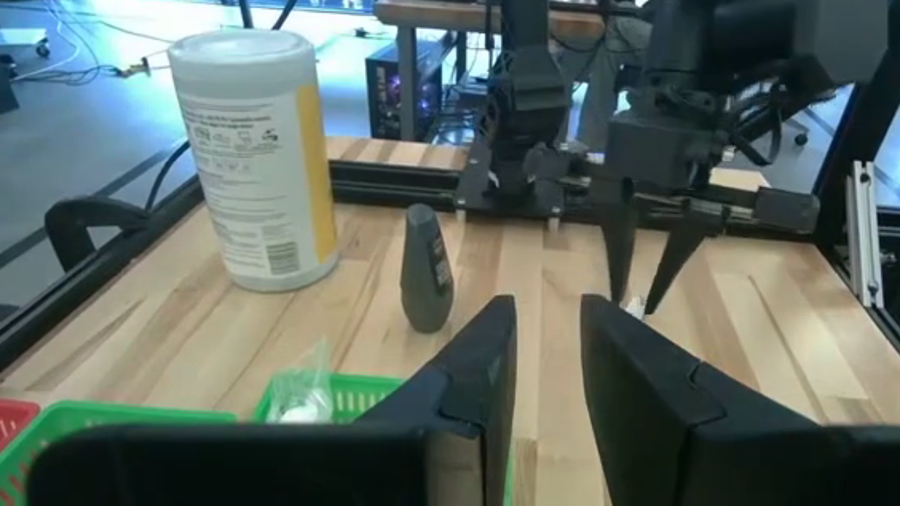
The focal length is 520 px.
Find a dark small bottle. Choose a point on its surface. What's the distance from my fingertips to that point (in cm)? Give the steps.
Where the fingertips would meet: pixel (555, 313), depth ≈ 11.0 cm
Dark small bottle: pixel (428, 283), depth ≈ 41.3 cm
Ahead = object depth − fingertip depth = 41.3 − 11.0 = 30.3 cm
Right of the fingertips ≈ -7.3 cm
Down from the fingertips ≈ 2.9 cm
Straight-line distance = √(ahead² + right² + down²) = √(30.3² + (-7.3)² + 2.9²) = 31.3 cm
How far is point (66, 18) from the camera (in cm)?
419.3
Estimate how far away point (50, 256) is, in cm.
186.4
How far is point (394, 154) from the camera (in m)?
0.734
